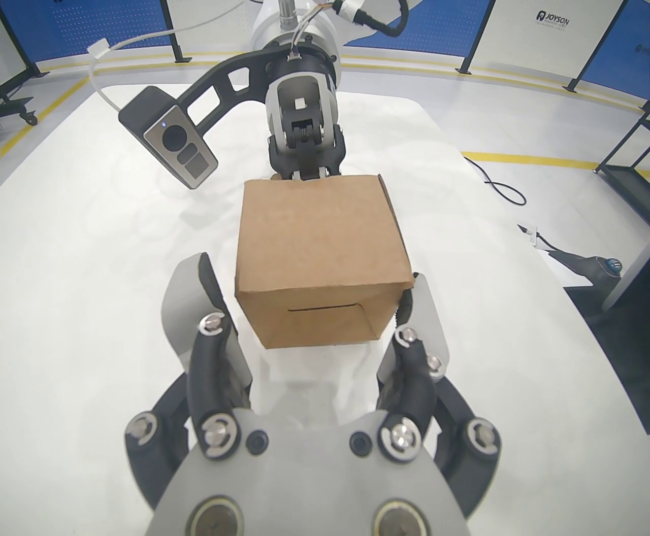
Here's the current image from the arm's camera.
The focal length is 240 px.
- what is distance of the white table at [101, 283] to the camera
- 187 millimeters
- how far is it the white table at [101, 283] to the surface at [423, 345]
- 231 millimeters
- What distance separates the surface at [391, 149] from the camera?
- 342 millimeters
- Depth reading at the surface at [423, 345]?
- 85 millimeters
